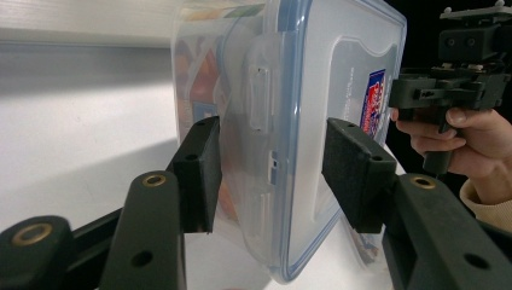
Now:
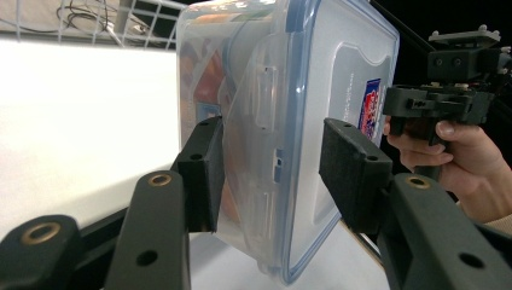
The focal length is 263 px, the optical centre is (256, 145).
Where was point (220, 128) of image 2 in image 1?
moved
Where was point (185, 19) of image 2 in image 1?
moved
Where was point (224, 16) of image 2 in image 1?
moved
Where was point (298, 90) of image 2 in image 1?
moved
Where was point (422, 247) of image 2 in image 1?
on the gripper
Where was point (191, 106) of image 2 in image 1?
moved
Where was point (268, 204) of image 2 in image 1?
moved
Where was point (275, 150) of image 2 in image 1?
moved
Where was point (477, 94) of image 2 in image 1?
moved
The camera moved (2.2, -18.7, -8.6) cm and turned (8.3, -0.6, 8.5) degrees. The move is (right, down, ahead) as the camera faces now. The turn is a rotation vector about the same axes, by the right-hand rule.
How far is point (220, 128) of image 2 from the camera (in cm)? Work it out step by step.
Same point in image 1: it moved, so can't triangulate
Depth by eye ~ 11.6 cm
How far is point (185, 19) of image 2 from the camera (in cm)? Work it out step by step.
Same point in image 1: it moved, so can't triangulate
Depth by eye ~ 15.2 cm
